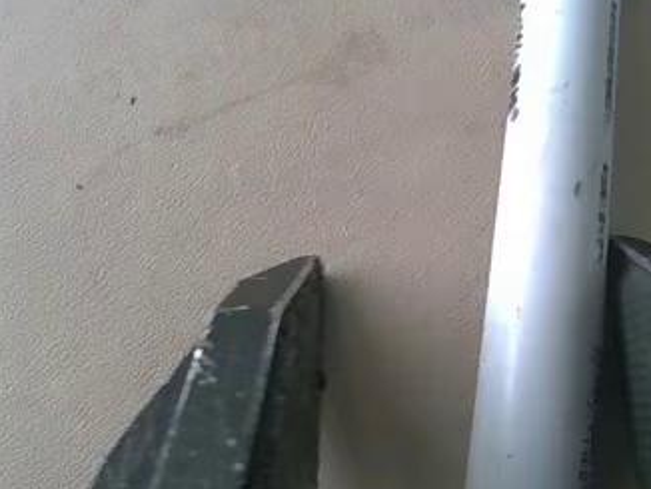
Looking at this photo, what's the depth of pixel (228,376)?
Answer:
0.073 meters
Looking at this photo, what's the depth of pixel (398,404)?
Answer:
0.097 meters
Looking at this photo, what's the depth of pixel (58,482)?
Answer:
0.100 meters
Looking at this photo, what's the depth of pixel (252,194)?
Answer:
0.112 meters
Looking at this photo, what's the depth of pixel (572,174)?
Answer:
0.093 meters
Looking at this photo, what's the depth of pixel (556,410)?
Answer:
0.084 meters
